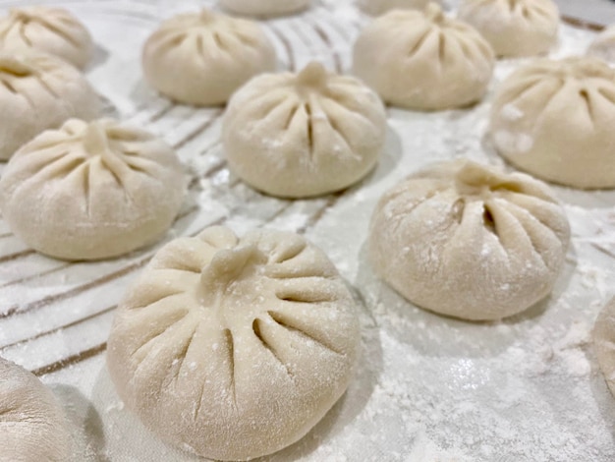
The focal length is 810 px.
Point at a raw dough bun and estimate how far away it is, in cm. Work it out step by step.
Position in the image: (469, 241)
Opposite edges: (370, 233), (565, 247)
Apparent span = √((565 − 370)² + (247 − 233)²) = 196 px
Physical span ≈ 6.4 cm
Depth = focal length × physical span / apparent span = 810 × 6.4 / 196 = 26.4 cm
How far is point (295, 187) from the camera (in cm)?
31.1
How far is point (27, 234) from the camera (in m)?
0.285
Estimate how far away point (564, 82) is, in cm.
31.8
